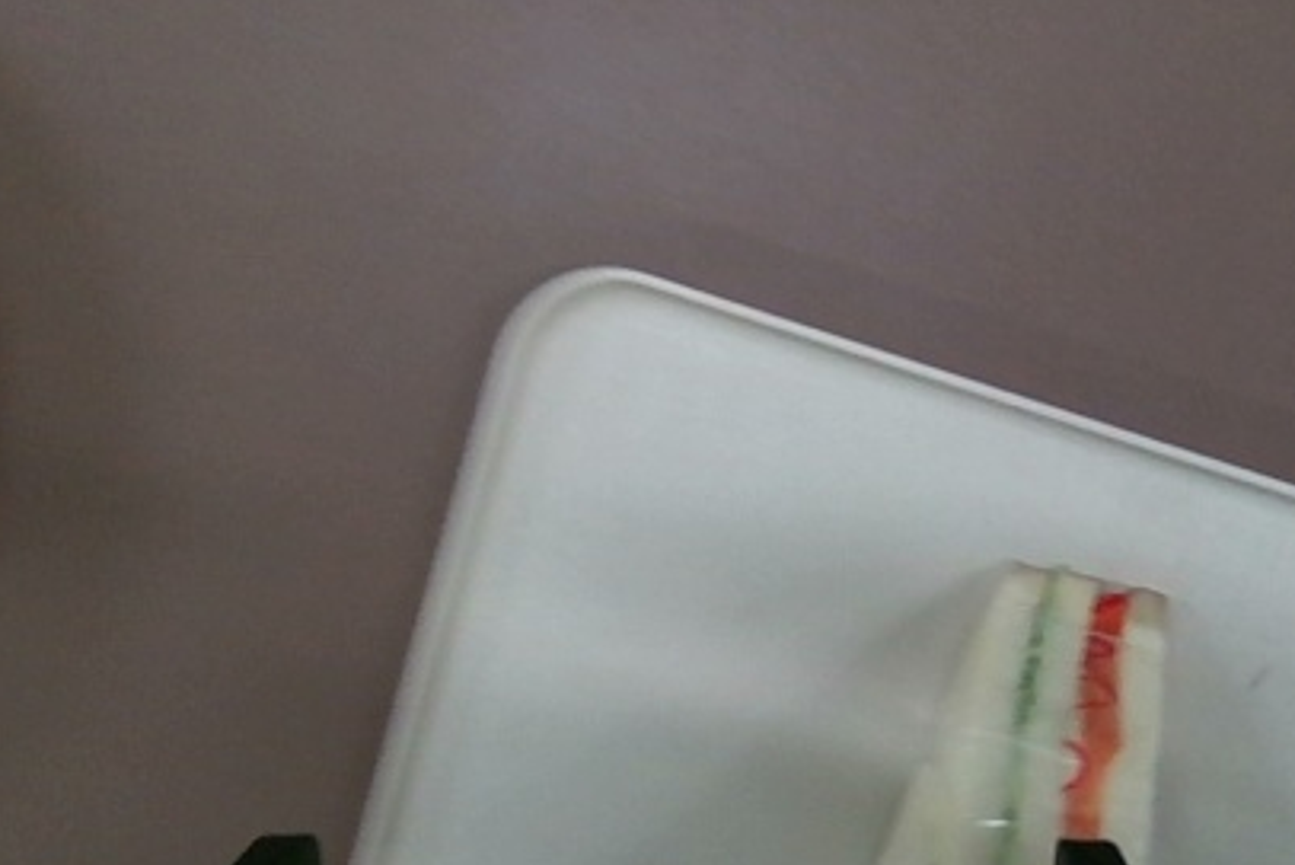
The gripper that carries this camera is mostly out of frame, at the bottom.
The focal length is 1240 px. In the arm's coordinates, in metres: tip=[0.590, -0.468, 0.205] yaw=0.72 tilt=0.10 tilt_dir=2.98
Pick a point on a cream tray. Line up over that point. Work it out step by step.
Cream tray: at (719, 604)
Spot straight below the gripper: (790, 577)
Gap right in the image ≈ -0.021 m
Gap up in the image ≈ -0.008 m
Image right, in the arm's axes = (cos(yaw), sin(yaw)) = (cos(0.72), sin(0.72)) = (0.752, 0.659)
Image up, in the arm's axes = (-sin(yaw), cos(yaw)) = (-0.659, 0.752)
Move = gap right × image right + gap up × image up = -0.021 × (0.752, 0.659) + (-0.008) × (-0.659, 0.752) = (-0.011, -0.020) m
Goal = tip + move = (0.590, -0.468) + (-0.011, -0.020) = (0.579, -0.488) m
Length of the move = √((-0.011)² + (-0.020)²) = 0.023 m
Lined up before moving (within 0.02 m)? 0.023 ≥ 0.02, so no
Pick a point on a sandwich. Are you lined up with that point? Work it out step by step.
Sandwich: at (1022, 828)
Spot straight below the gripper: (790, 577)
Gap right in the image ≈ 0.062 m
Gap up in the image ≈ -0.053 m
Image right, in the arm's axes = (cos(yaw), sin(yaw)) = (cos(0.72), sin(0.72)) = (0.752, 0.659)
Image up, in the arm's axes = (-sin(yaw), cos(yaw)) = (-0.659, 0.752)
Move = gap right × image right + gap up × image up = 0.062 × (0.752, 0.659) + (-0.053) × (-0.659, 0.752) = (0.082, 0.001) m
Goal = tip + move = (0.590, -0.468) + (0.082, 0.001) = (0.672, -0.467) m
Length of the move = √(0.082² + 0.001²) = 0.082 m
Lined up (within 0.02 m)? 0.082 ≥ 0.02, so no
